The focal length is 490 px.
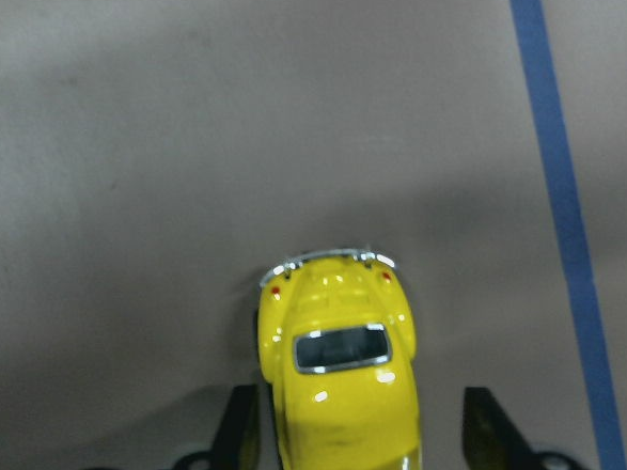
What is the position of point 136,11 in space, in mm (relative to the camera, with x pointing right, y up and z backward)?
(-52, 66, -146)

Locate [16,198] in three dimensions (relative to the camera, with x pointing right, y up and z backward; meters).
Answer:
(-0.091, 0.011, -0.152)

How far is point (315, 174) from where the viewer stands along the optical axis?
15.9cm

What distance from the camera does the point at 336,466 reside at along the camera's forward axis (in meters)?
0.134

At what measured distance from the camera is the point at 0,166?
0.493 ft

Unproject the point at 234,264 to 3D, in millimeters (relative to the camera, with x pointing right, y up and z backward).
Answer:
(-26, -10, -162)

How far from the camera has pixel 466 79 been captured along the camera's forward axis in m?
0.158

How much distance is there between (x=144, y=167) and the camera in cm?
15.4

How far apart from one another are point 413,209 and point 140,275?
0.300 ft

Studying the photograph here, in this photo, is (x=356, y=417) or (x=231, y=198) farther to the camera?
(x=231, y=198)

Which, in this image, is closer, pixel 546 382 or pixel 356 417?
pixel 356 417

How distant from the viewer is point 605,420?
18.4cm

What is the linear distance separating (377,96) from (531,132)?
0.054m

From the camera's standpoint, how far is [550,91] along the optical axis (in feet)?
0.529

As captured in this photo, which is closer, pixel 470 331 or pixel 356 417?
pixel 356 417

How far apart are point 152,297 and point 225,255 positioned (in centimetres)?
2.7

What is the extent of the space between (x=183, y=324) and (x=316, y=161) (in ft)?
0.227

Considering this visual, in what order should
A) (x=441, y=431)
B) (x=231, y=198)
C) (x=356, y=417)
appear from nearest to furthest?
(x=356, y=417), (x=231, y=198), (x=441, y=431)

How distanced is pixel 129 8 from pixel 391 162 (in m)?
0.092

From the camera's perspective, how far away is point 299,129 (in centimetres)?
15.6

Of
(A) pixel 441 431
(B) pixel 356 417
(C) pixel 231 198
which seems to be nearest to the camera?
(B) pixel 356 417

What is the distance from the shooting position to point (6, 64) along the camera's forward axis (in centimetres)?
14.5

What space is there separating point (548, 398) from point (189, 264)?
13.8cm
